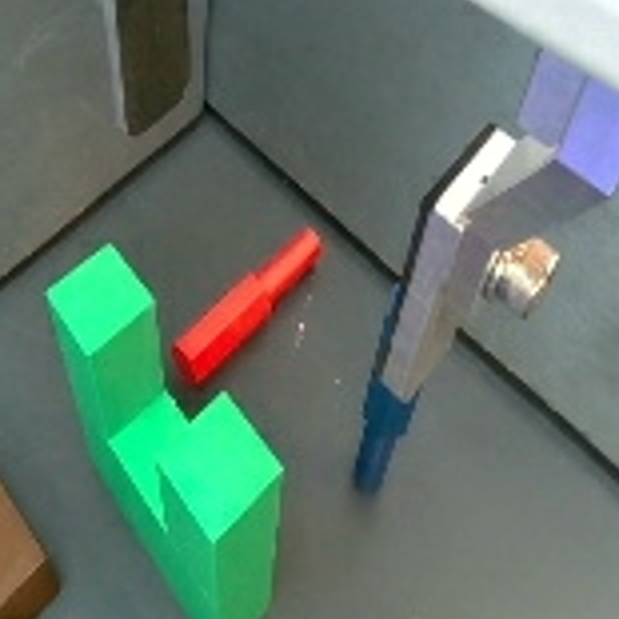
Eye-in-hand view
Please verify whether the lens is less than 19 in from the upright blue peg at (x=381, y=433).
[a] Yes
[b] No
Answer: [a] Yes
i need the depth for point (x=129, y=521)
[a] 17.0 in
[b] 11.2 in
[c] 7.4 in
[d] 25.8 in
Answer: [b] 11.2 in
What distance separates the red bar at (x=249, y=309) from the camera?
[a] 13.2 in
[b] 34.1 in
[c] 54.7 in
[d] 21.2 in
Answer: [a] 13.2 in
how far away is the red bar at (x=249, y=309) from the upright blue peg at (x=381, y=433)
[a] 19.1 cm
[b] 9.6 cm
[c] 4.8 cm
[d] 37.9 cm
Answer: [b] 9.6 cm
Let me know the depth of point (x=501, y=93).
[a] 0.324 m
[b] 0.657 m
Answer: [a] 0.324 m
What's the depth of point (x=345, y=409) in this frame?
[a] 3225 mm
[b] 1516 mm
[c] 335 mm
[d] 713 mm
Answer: [c] 335 mm
